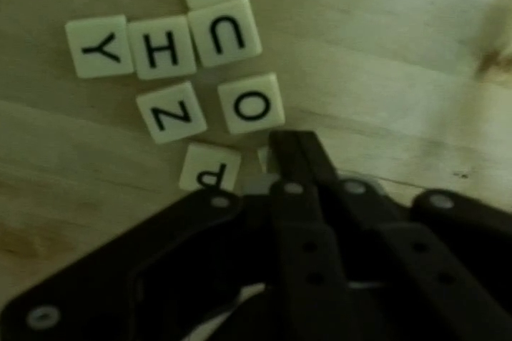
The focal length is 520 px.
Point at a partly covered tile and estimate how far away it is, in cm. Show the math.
Pixel: (211, 165)
Edges: (183, 164), (237, 175)
Span in pixels = √((237 − 183)² + (175 − 164)²) = 55 px
Real span ≈ 1.9 cm
Depth = focal length × real span ÷ span in pixels = 520 × 1.9 ÷ 55 = 18.0 cm
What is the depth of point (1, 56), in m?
0.169
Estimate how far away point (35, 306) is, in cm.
8.8
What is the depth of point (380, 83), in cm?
16.5
